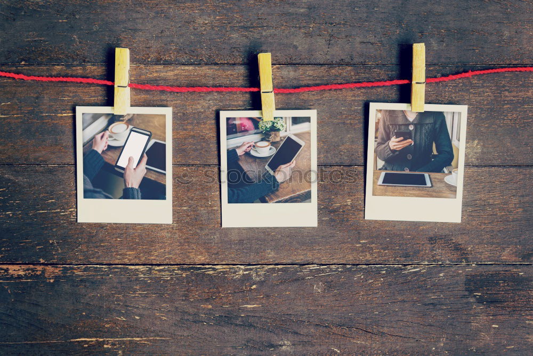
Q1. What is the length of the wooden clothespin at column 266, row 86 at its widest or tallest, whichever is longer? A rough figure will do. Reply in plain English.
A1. Looks like 6 cm.

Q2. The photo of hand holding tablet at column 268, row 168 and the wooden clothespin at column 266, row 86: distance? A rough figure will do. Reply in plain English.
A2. My estimate is 7 cm.

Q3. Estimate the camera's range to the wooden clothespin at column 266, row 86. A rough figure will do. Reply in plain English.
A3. I'd estimate 36 cm.

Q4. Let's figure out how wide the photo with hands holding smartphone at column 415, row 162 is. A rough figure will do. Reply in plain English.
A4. Just about 9 cm.

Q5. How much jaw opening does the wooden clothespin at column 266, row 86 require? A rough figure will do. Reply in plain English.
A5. Probably around 1 cm.

